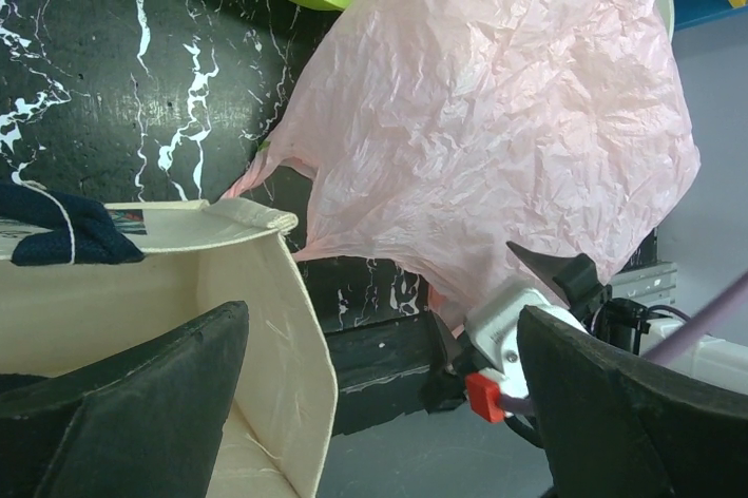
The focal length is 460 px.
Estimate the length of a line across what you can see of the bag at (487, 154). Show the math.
Physical size ≈ 40.8 cm
Endpoints: (259, 154), (697, 154)
Size in pixels = 697 - 259 = 438 px
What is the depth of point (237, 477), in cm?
20.5
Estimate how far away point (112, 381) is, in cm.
8.1
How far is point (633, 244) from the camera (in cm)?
46.4
